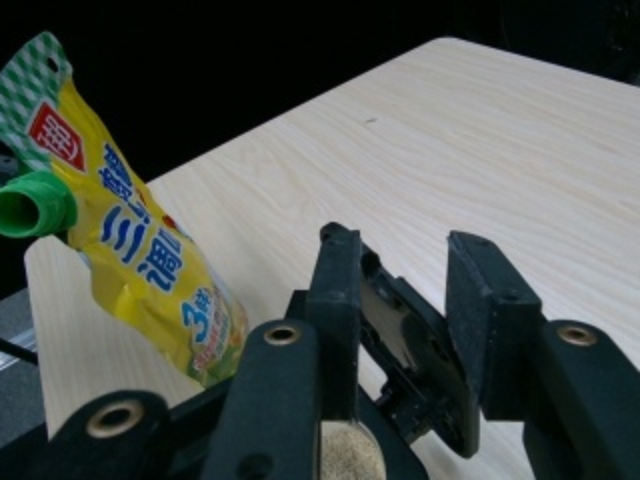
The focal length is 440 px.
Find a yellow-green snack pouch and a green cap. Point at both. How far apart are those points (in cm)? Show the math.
Yellow-green snack pouch: at (81, 201), depth ~ 15.6 cm
Green cap: at (31, 207), depth ~ 14.2 cm
Offset in the image plane ~ 0.8 cm
Depth offset = 15.6 - 14.2 = 1.4 cm
Distance = sqrt(offset in the image plane**2 + depth offset**2) = sqrt(0.8**2 + 1.4**2) = 1.6 cm
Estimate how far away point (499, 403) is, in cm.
7.5
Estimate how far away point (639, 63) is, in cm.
149.6
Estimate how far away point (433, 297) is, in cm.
31.1
